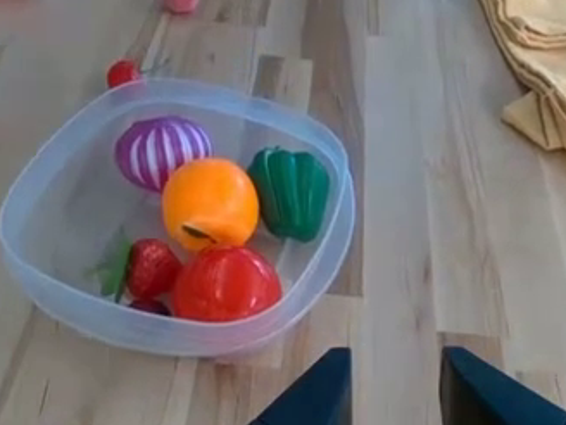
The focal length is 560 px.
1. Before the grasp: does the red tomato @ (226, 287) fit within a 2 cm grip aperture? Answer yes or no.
No
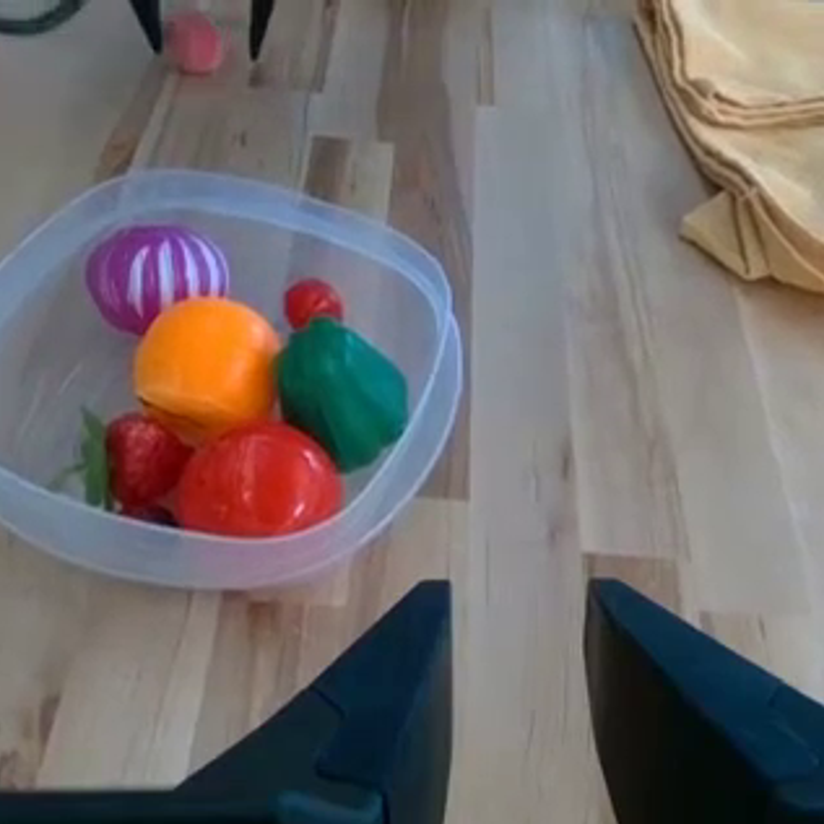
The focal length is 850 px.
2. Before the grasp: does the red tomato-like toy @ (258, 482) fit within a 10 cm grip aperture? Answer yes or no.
Yes
